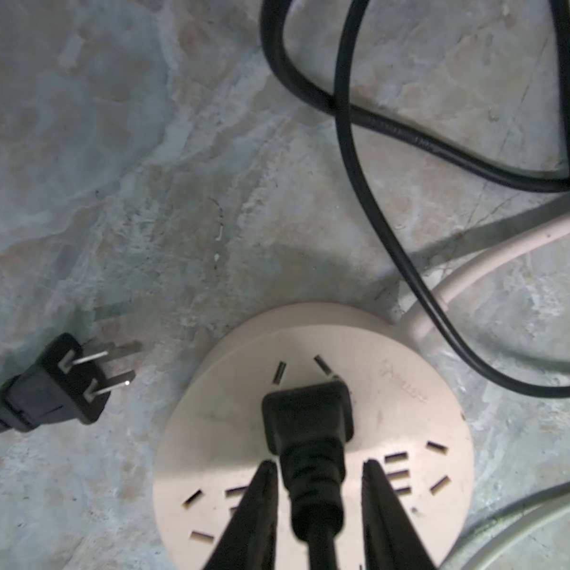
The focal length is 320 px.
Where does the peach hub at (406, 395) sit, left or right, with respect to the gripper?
Right for the peach hub at (406, 395).
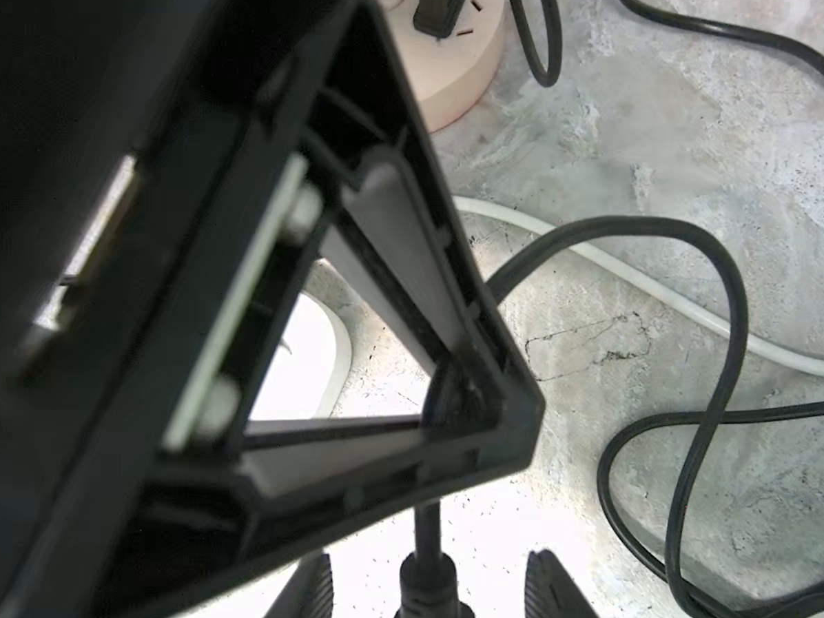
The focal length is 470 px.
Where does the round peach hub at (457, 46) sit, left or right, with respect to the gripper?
Right for the round peach hub at (457, 46).
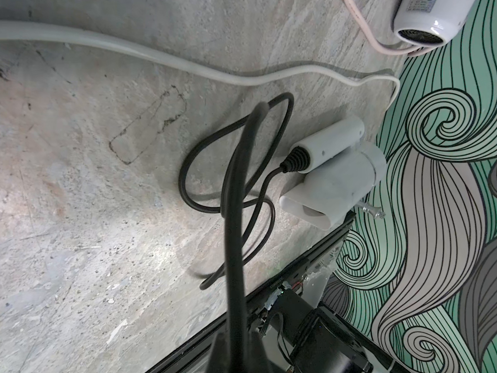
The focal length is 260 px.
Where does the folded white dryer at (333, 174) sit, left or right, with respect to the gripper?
Right for the folded white dryer at (333, 174).
